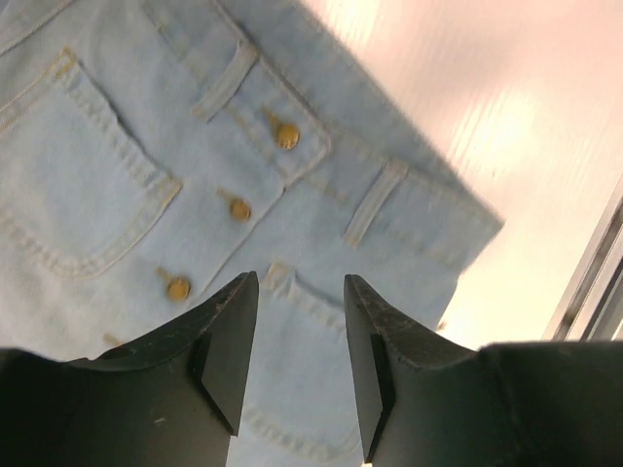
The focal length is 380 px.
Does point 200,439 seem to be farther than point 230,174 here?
No

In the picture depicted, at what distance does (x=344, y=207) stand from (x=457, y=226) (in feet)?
0.25

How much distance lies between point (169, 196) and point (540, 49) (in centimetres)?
26.1

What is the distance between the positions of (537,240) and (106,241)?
30.4 centimetres

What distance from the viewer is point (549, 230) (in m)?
0.25

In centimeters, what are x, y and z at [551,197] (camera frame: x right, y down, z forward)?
(15.7, -2.7, 25.1)

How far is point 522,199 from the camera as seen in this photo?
0.827ft

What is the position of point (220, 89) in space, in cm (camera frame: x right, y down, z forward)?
(-6.2, -9.9, 25.0)

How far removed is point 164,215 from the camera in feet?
0.88

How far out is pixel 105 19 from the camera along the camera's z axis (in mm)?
253

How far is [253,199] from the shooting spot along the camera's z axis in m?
0.26

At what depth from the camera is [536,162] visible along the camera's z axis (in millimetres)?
248

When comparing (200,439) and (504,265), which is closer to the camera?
(200,439)

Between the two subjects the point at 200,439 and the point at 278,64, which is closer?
the point at 200,439

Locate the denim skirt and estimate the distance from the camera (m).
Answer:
[117,175], 0.268 m

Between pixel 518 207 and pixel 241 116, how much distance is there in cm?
19.4

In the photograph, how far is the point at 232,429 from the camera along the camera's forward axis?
105 mm

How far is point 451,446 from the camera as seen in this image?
4.3cm
